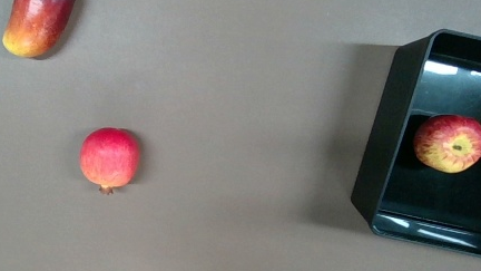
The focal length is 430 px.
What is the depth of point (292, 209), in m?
0.616
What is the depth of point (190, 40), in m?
0.569
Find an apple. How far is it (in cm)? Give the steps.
Pixel: (449, 142)
Edge pixels: (449, 115), (449, 172)
Size in the image = 172 - 115 = 57 px
Physical size ≈ 7.0 cm
Distance from the camera = focal length * physical size / size in the image = 430 * 7.0 / 57 = 52.8 cm
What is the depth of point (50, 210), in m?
0.628
